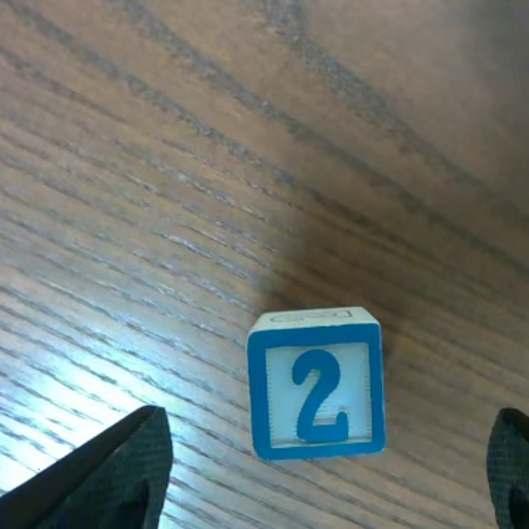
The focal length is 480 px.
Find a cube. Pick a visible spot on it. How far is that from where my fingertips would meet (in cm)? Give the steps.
Where the fingertips would meet: at (320, 433), depth ≈ 9.5 cm
Cube: at (313, 347), depth ≈ 10.3 cm
Forward = object depth − fingertip depth = 10.3 − 9.5 = 0.8 cm
Right of the fingertips ≈ -0.2 cm
Down from the fingertips ≈ -1.6 cm
Total distance = √(forward² + right² + down²) = √(0.8² + (-0.2)² + (-1.6)²) = 1.8 cm
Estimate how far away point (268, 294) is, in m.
0.136
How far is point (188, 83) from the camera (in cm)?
13.4
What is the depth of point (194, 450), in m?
0.136
